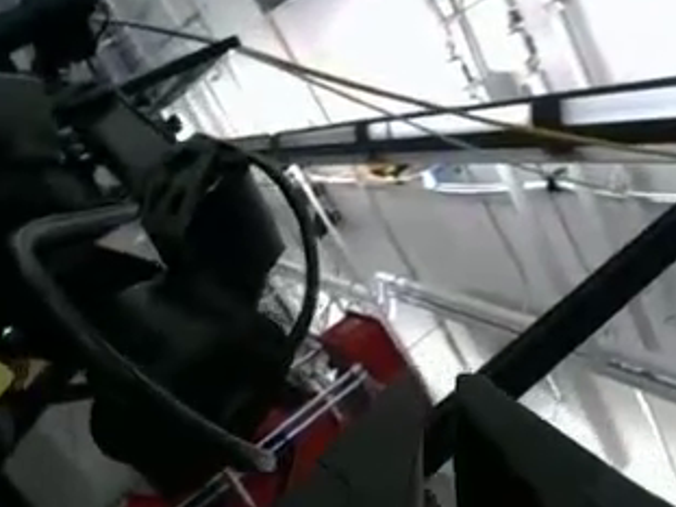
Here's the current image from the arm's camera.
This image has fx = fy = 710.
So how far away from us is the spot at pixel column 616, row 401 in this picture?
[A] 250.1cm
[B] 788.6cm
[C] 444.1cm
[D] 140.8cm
[A] 250.1cm
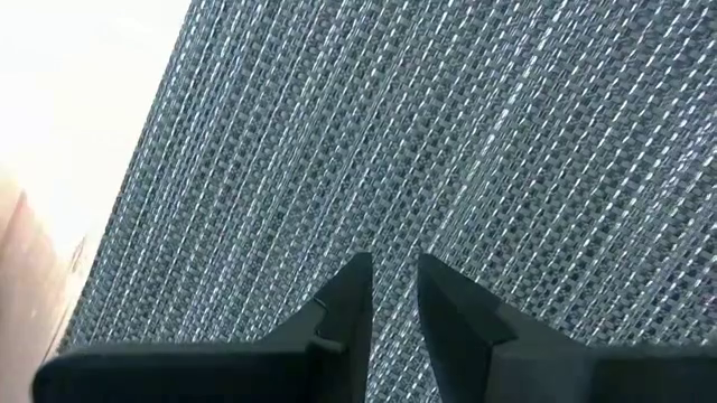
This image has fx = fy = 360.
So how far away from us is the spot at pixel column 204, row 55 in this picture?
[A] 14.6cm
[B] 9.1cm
[A] 14.6cm
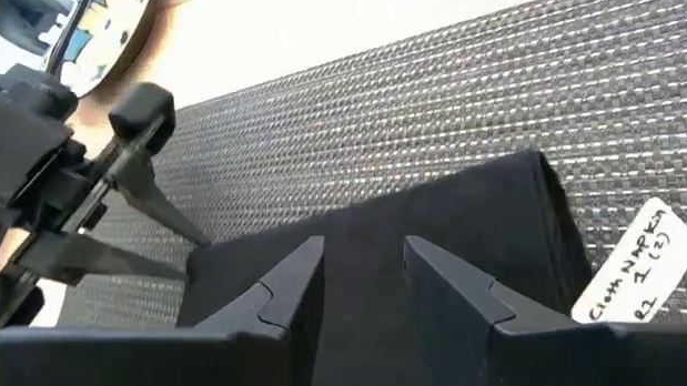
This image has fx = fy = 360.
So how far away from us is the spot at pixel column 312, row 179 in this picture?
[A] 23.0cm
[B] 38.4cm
[A] 23.0cm
